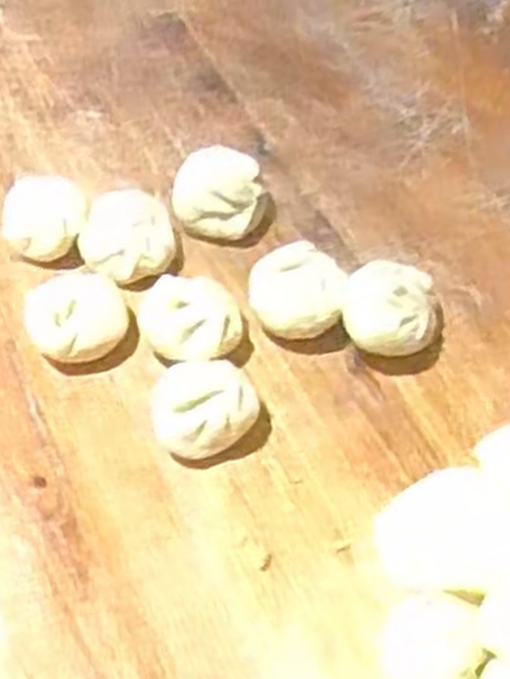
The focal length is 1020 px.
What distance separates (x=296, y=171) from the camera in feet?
2.04

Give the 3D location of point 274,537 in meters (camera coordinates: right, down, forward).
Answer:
(0.009, 0.094, 0.483)

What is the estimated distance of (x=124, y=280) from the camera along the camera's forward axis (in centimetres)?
56.2

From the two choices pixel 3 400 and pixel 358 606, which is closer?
pixel 358 606

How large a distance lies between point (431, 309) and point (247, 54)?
0.25 meters

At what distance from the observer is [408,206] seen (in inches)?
23.82

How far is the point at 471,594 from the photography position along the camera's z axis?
0.44 meters

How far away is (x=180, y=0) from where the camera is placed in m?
0.72

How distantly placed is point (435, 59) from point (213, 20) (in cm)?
15.5

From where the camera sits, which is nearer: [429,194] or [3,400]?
[3,400]

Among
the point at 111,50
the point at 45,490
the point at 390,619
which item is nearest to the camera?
the point at 390,619

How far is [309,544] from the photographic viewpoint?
481mm

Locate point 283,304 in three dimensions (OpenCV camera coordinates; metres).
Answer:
(0.015, -0.018, 0.534)

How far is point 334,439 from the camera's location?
51.6 centimetres

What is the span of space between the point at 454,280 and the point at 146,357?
174mm

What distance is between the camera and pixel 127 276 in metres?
0.56

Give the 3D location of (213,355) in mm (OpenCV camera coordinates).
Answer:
(-21, 8, 518)

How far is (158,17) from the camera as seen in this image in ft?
2.33

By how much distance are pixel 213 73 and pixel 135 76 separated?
0.05m

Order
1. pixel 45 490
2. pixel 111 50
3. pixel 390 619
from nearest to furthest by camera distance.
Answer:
pixel 390 619 < pixel 45 490 < pixel 111 50

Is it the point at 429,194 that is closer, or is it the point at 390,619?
the point at 390,619

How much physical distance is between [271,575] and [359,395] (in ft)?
0.36

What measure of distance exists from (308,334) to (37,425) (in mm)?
149
